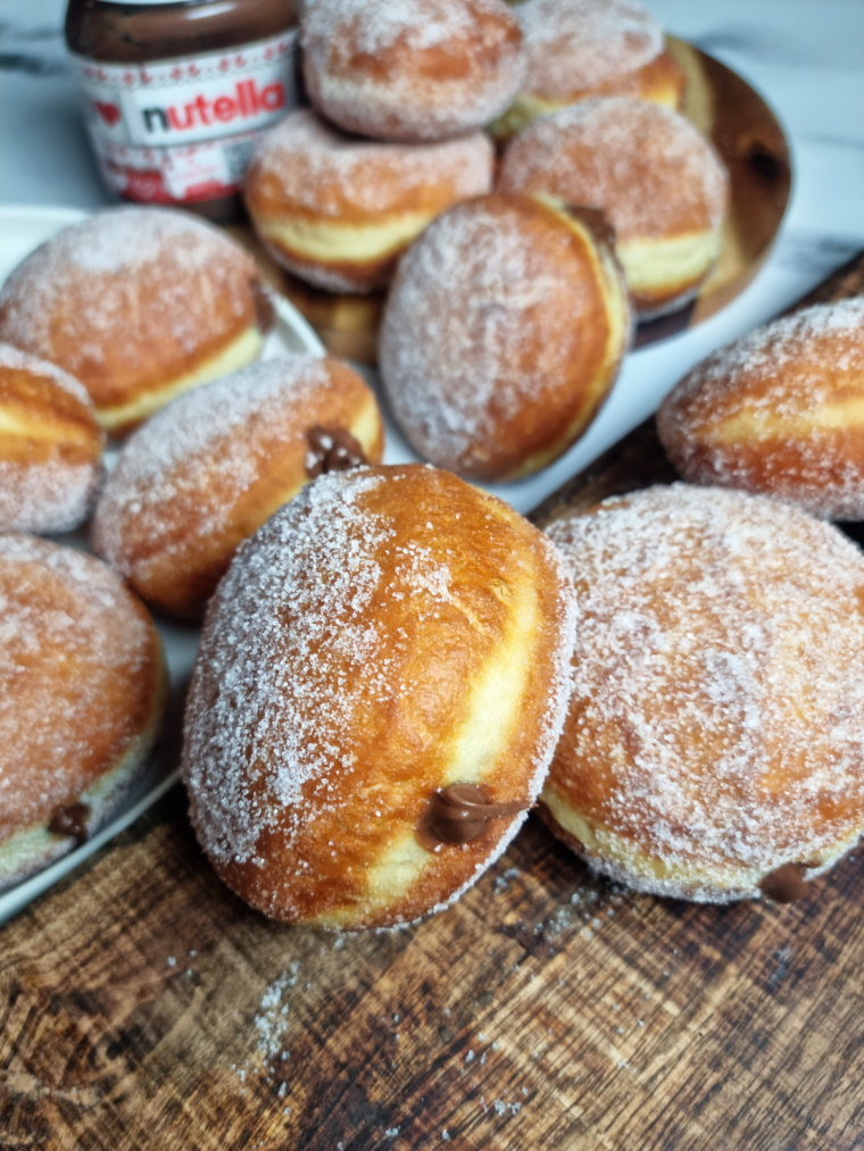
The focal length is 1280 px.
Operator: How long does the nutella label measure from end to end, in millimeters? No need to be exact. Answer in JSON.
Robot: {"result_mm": 65}
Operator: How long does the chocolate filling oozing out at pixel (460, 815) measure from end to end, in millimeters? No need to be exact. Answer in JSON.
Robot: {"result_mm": 22}
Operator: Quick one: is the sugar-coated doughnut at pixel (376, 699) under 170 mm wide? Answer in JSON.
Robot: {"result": true}
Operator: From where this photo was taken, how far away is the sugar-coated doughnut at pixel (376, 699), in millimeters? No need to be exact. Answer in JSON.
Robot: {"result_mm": 246}
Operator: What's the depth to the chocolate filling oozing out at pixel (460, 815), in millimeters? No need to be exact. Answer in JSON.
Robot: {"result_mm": 243}
